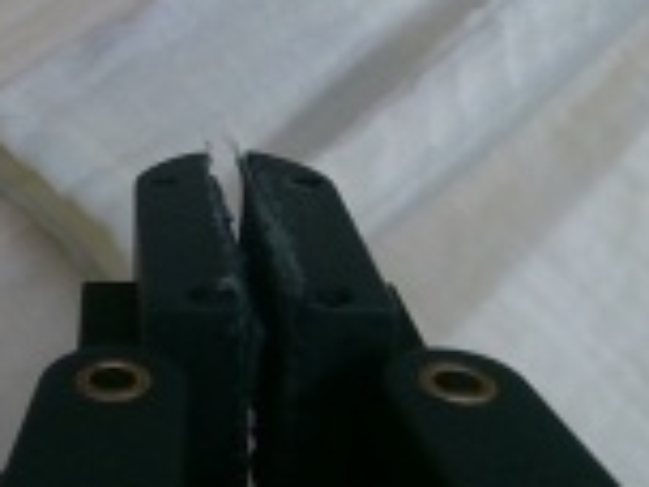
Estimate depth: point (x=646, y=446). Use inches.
7 in
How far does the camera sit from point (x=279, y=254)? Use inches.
3 in
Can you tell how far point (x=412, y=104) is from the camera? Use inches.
7 in
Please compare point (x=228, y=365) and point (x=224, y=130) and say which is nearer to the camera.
Point (x=228, y=365)
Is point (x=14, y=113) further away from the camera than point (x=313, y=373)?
Yep
